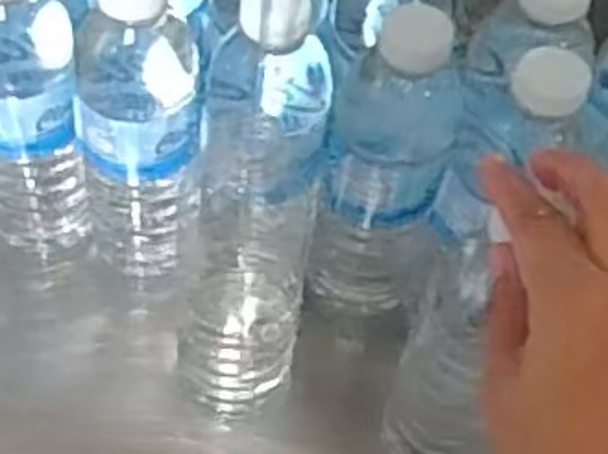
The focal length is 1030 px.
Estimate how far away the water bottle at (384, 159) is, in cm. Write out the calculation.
Edge pixels: (419, 1), (356, 315)
True size ≈ 16.4 cm
Size in the image = √((419 - 356)² + (315 - 1)²) = 320 px
Distance from the camera = focal length · true size / size in the image = 1030 · 16.4 / 320 = 52.8 cm
